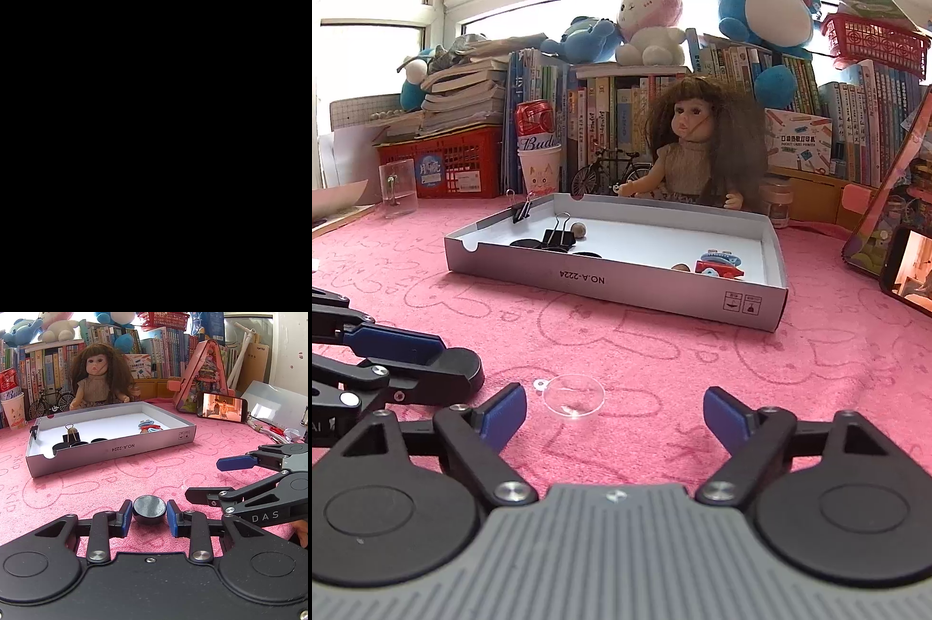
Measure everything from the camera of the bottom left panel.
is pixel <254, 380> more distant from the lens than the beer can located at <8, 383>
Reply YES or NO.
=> YES
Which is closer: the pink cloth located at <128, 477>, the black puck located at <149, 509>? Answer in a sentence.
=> Of the pink cloth located at <128, 477> and the black puck located at <149, 509>, the camera is closer to the black puck.
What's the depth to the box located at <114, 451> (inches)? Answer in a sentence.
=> The distance from the camera to the box located at <114, 451> is 10.5 inches.
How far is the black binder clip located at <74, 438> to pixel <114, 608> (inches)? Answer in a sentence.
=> The estimated distance from pixel <114, 608> to the black binder clip located at <74, 438> is 12.6 inches.
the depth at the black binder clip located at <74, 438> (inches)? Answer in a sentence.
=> The estimated depth of the black binder clip located at <74, 438> from the camera is 12.2 inches.
